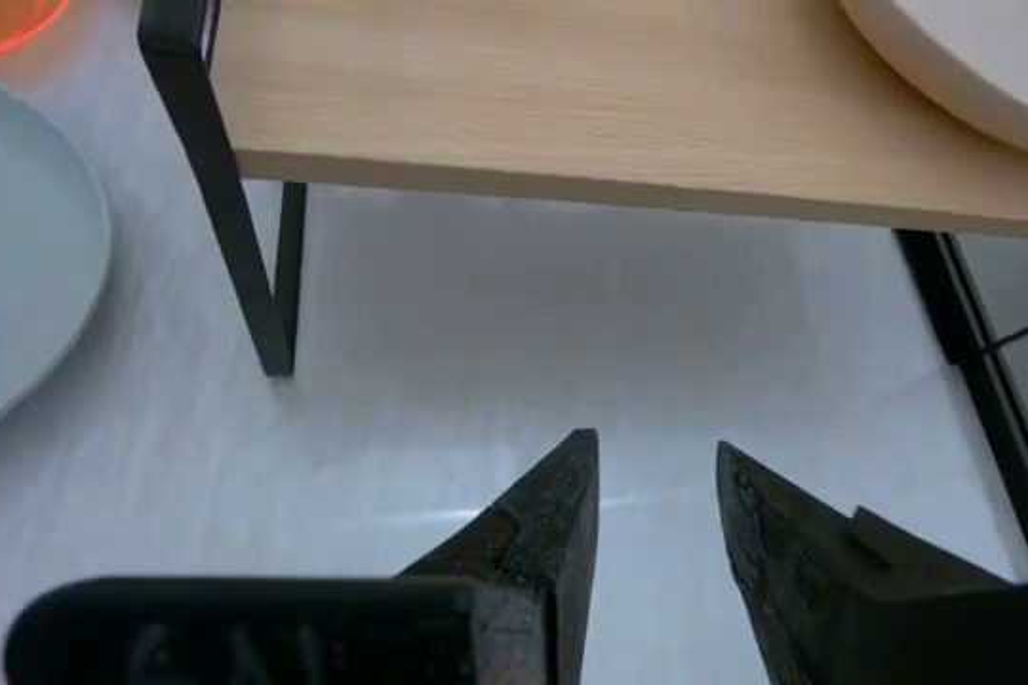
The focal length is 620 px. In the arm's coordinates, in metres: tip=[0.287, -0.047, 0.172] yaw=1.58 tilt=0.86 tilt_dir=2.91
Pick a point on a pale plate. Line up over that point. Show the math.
Pale plate: pixel (42, 210)
Spot straight below the gripper: (501, 574)
Gap right in the image ≈ -0.210 m
Gap up in the image ≈ 0.139 m
Image right, in the arm's axes = (cos(yaw), sin(yaw)) = (cos(1.58), sin(1.58)) = (-0.009, 1.000)
Image up, in the arm's axes = (-sin(yaw), cos(yaw)) = (-1.000, -0.009)
Move = gap right × image right + gap up × image up = -0.210 × (-0.009, 1.000) + 0.139 × (-1.000, -0.009) = (-0.137, -0.211) m
New position = tip + move = (0.287, -0.047) + (-0.137, -0.211) = (0.150, -0.258) m
Distance to move = √((-0.137)² + (-0.211)²) = 0.252 m
Already lined up (within 0.02 m)? 0.252 ≥ 0.02, so no
